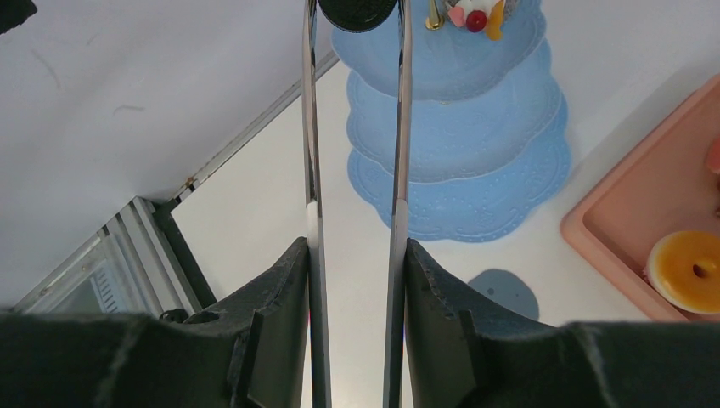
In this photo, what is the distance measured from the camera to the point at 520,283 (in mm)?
385

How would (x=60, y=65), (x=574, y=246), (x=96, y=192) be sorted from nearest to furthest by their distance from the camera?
(x=574, y=246) → (x=60, y=65) → (x=96, y=192)

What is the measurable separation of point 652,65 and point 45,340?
547 mm

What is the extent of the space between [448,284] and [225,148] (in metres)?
0.59

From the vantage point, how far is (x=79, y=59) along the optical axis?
41.2 cm

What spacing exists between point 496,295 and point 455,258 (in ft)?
0.19

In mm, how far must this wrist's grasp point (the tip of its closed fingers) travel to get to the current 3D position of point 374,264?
295

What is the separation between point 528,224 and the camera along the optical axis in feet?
1.32

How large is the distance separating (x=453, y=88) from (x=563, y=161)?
224mm

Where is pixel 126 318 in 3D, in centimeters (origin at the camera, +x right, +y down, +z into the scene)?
(-2.3, 1.1, 3.5)

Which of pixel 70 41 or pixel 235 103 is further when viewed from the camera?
pixel 235 103

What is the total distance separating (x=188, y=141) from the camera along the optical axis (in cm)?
57.6

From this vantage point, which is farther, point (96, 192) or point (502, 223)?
point (96, 192)

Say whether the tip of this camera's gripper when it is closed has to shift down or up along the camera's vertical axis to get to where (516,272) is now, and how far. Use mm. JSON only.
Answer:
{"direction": "down", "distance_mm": 56}

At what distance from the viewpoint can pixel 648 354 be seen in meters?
0.03

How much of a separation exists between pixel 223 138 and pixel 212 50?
15.5cm

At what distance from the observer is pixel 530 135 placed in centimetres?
31.5

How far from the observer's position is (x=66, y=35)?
38.9 cm

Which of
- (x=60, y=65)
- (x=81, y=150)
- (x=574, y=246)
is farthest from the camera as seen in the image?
(x=81, y=150)

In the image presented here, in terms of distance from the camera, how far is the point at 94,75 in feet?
1.42

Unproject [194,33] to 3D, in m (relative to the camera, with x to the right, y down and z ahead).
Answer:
(-0.217, -0.219, 0.468)

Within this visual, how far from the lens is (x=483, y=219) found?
0.41 m

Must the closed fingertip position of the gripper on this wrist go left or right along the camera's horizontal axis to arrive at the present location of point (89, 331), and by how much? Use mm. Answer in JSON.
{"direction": "left", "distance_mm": 24}

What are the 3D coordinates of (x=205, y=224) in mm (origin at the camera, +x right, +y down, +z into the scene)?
(-229, 30, 532)

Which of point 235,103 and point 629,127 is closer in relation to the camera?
point 629,127

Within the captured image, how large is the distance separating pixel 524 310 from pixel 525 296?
1.5 cm

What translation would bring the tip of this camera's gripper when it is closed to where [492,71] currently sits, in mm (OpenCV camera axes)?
(88, -105, 93)
